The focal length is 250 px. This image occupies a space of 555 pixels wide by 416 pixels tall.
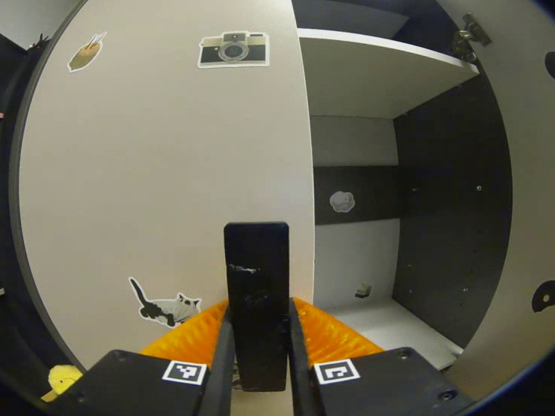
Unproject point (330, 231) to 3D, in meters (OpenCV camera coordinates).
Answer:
(0.103, 0.052, 0.461)

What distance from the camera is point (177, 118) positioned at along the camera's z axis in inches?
5.37

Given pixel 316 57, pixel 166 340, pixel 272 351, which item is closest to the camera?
pixel 166 340

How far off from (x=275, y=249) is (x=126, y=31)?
233 millimetres

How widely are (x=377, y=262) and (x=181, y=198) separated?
0.455 meters

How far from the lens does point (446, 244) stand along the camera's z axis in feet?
1.022

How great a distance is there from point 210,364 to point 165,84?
184 mm

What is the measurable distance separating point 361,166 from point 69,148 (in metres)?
0.462

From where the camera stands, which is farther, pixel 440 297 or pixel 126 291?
pixel 440 297

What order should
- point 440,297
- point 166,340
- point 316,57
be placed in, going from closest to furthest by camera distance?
point 166,340 < point 316,57 < point 440,297

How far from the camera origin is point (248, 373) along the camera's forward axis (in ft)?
0.377

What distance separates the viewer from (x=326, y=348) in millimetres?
85

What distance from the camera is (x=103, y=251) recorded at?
0.140 m

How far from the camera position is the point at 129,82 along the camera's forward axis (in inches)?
5.10

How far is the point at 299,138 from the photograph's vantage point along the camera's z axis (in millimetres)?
144

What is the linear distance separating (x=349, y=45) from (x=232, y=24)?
12.5 cm

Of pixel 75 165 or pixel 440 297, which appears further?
pixel 440 297

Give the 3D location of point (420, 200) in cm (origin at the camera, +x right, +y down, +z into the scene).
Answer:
(26.2, -1.0, 38.6)

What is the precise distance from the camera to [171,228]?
14.3cm

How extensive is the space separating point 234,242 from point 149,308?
0.347 ft

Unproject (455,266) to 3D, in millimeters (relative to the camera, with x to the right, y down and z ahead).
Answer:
(271, 106, 284)

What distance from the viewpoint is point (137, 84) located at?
13.0cm

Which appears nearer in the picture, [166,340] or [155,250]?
[166,340]
